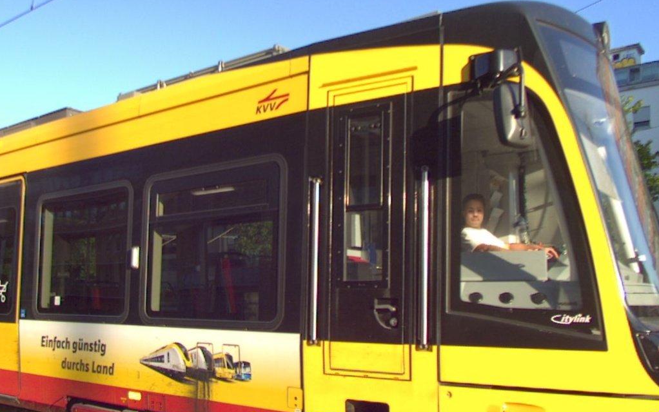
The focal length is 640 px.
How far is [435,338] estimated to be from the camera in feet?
13.3

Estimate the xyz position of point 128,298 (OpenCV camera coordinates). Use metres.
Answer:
(-1.81, 0.80, 5.60)

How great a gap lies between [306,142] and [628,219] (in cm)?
273

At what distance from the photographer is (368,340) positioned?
428 centimetres

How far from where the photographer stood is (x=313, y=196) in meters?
4.60

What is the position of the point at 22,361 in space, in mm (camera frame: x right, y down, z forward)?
(-3197, 1562, 6225)

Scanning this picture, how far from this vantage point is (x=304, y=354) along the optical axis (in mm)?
4436

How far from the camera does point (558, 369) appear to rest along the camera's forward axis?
3833mm

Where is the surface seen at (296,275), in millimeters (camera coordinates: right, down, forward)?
(-229, 477, 4534)

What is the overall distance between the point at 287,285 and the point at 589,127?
288 centimetres

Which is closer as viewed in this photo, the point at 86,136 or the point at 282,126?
the point at 282,126

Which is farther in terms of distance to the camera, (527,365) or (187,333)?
(187,333)

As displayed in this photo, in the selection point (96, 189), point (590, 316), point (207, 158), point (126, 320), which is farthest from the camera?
point (96, 189)

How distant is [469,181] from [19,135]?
4692mm

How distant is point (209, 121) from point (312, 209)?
1.26m

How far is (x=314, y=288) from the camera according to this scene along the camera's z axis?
4.41m

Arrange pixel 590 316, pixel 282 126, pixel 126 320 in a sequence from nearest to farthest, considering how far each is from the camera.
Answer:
pixel 590 316
pixel 282 126
pixel 126 320

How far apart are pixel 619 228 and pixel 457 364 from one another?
2485mm

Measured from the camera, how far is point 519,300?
4.02 meters

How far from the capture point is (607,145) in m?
5.82

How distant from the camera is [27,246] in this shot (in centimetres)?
649

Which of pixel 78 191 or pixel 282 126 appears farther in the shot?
pixel 78 191

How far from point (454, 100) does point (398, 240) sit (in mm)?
917
